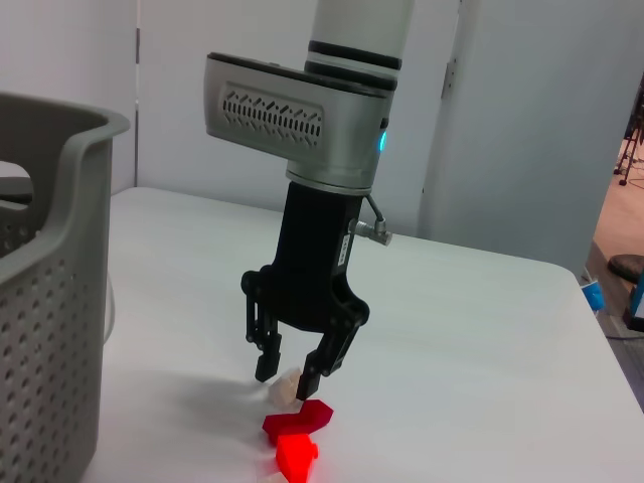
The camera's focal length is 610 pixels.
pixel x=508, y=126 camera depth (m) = 0.788
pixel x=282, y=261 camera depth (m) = 0.359
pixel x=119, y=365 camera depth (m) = 0.446
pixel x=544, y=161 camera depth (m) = 0.800
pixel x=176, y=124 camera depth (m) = 0.829
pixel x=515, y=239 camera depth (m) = 0.844
